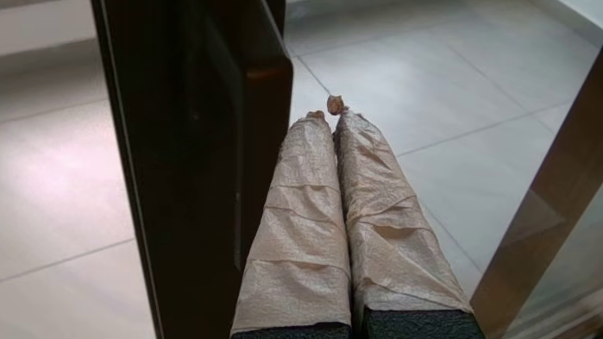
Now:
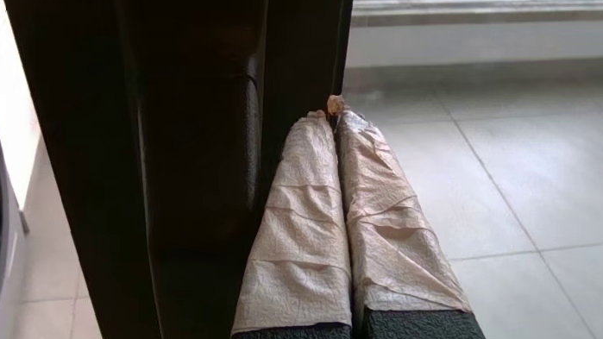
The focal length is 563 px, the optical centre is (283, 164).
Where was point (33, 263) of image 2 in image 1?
out of view
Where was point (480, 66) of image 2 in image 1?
[313, 2]
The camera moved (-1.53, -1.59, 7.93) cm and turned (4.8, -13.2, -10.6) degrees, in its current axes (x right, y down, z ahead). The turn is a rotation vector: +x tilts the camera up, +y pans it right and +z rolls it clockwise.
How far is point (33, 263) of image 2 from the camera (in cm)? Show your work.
Same point in image 1: out of view, so can't triangulate
Depth ≈ 134.2 cm
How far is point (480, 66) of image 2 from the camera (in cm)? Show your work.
Same point in image 1: (313, 2)
Lens distortion: small
Corrected for the turn = (313, 2) rotated by (-4.8, 13.2, 10.6) degrees = (471, 66)
Shift in x = 471 - 480 = -9 px, too small to triangulate
Depth ≈ 206.4 cm
